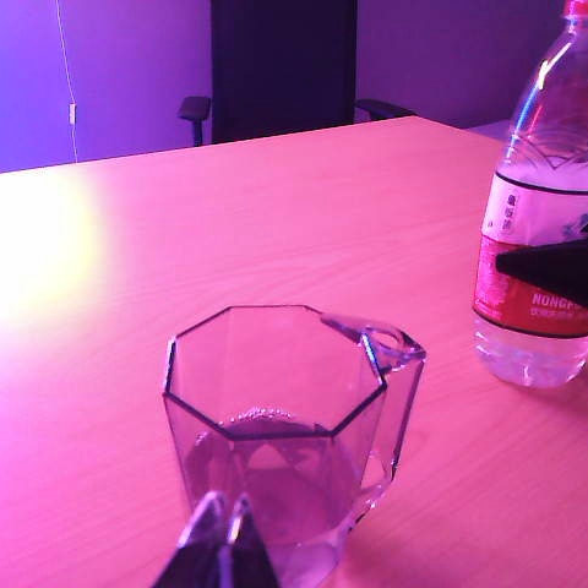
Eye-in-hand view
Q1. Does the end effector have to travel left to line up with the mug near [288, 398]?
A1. No

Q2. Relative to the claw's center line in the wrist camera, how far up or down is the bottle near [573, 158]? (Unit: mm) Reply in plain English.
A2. 3 mm up in the tool frame.

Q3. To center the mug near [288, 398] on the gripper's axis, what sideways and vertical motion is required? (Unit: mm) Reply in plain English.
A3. The gripper should go 10 mm to the right and 84 mm down.

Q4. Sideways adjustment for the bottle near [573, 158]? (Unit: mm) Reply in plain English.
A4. I'd say 153 mm to the right.

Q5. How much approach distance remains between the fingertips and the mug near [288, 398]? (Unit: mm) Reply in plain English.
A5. The mug near [288, 398]: 133 mm.

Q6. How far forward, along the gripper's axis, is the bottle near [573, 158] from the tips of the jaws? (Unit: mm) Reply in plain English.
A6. 217 mm more.

